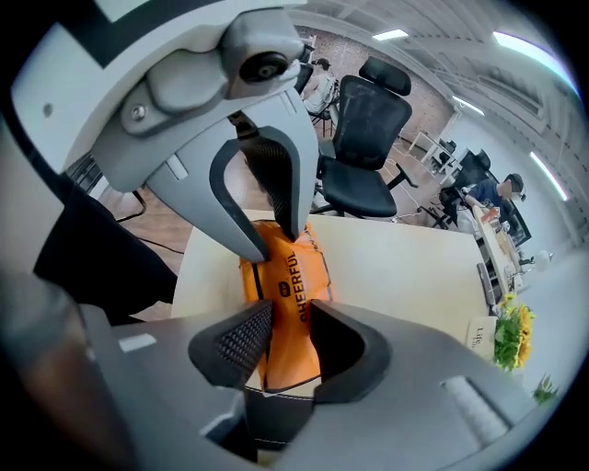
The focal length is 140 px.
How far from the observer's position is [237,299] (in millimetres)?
159

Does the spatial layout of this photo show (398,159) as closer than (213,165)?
No

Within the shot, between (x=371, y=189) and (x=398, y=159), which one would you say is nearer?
(x=371, y=189)

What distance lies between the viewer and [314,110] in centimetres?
168.7

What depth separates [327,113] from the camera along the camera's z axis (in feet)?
5.89

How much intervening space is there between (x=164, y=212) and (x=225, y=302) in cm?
143.7

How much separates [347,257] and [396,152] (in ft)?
13.52

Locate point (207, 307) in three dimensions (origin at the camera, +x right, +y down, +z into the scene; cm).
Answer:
(-10.9, 9.6, 14.7)

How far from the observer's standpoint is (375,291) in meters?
0.19

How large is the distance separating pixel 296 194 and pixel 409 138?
18.764 ft

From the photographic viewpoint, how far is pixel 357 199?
733 mm

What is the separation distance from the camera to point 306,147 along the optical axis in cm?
10.3

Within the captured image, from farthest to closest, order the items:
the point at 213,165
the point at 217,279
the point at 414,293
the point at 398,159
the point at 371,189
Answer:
the point at 398,159, the point at 371,189, the point at 414,293, the point at 217,279, the point at 213,165

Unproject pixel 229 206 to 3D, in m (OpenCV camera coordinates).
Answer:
(-0.044, -0.018, 0.091)

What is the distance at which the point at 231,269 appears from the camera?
0.18m

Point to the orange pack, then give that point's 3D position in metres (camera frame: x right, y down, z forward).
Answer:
(290,277), at (-0.002, 0.033, 0.098)

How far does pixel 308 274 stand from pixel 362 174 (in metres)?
1.02

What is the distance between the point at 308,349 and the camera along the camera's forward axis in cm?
8.5
